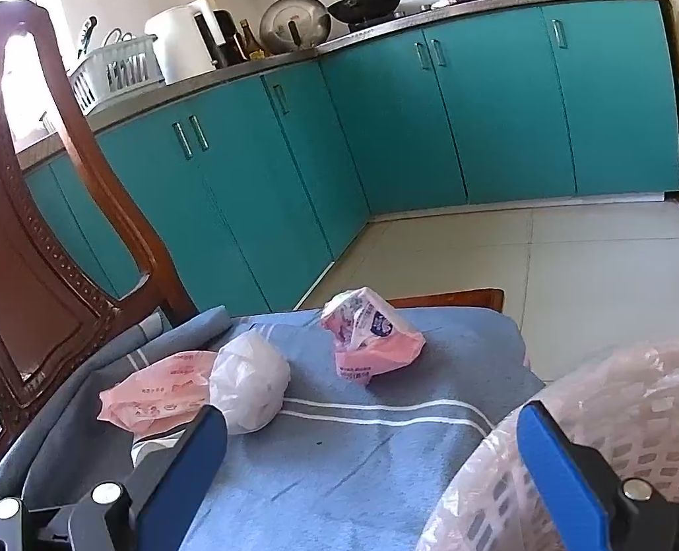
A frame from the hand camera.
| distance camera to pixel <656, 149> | 40.9in |
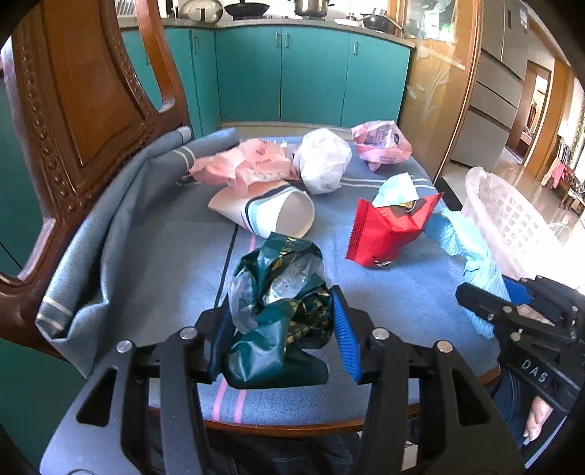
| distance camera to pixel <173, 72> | 10.4in |
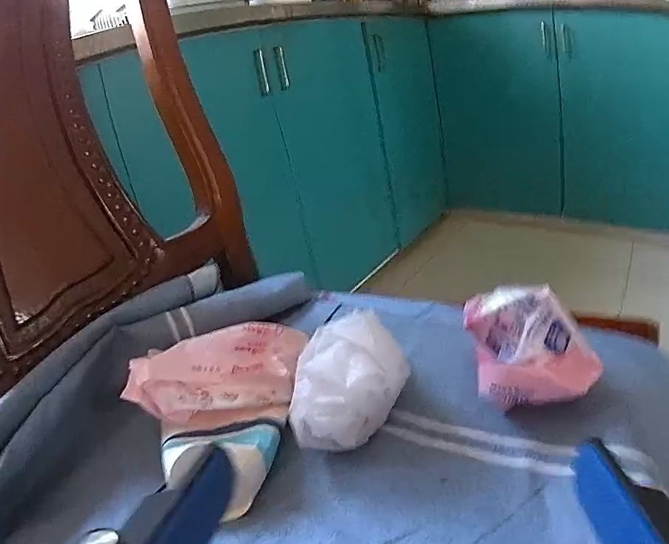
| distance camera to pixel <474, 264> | 51.4in |
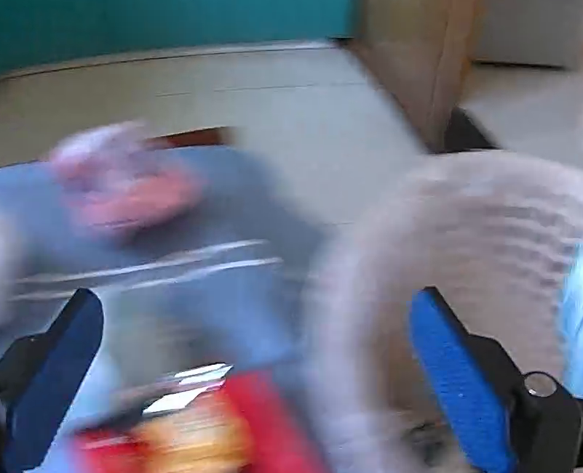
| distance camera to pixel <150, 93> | 48.8in |
